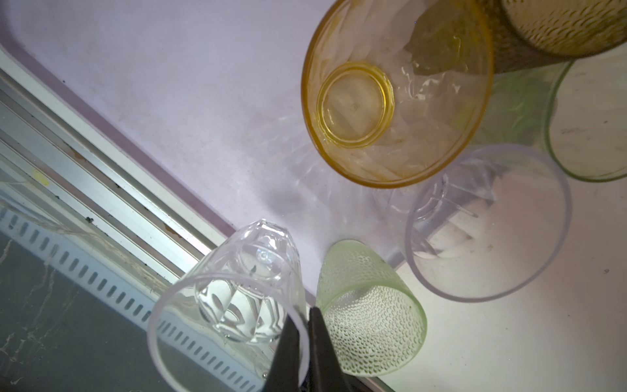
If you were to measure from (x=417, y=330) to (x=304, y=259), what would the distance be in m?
0.109

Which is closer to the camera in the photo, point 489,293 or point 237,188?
point 489,293

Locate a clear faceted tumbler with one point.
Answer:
(244, 298)

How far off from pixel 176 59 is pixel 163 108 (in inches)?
1.51

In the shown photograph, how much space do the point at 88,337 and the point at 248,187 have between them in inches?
9.96

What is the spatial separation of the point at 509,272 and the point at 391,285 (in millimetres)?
65

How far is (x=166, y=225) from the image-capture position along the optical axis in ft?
0.714

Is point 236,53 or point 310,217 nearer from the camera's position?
point 236,53

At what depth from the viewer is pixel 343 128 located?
0.186 meters

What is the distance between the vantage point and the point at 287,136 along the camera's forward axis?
0.191 meters

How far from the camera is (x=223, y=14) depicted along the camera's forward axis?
0.552 ft

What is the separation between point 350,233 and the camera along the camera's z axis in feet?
0.704

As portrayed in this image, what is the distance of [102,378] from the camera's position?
26.4cm

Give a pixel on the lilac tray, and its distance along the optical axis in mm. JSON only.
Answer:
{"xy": [170, 85], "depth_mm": 182}

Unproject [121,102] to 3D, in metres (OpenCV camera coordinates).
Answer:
(-0.150, -0.074, 0.186)

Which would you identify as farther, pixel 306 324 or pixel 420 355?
pixel 420 355

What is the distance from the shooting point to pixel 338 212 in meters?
0.209

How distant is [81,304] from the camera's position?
23.9 cm

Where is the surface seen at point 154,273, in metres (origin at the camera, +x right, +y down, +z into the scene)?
(-0.152, 0.076, 0.230)
